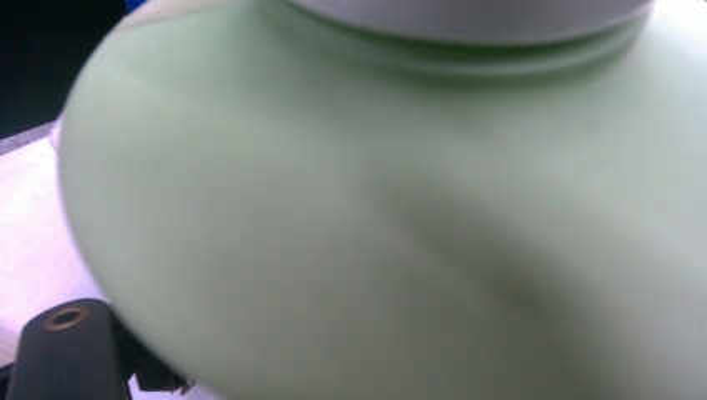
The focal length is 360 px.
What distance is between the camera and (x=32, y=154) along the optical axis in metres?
0.348

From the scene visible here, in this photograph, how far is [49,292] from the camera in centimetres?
26.7

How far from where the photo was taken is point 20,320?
0.253 m

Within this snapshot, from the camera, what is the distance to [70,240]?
0.968 feet

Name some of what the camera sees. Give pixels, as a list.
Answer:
- green wall (401, 232)

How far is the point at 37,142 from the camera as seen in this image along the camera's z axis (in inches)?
14.11
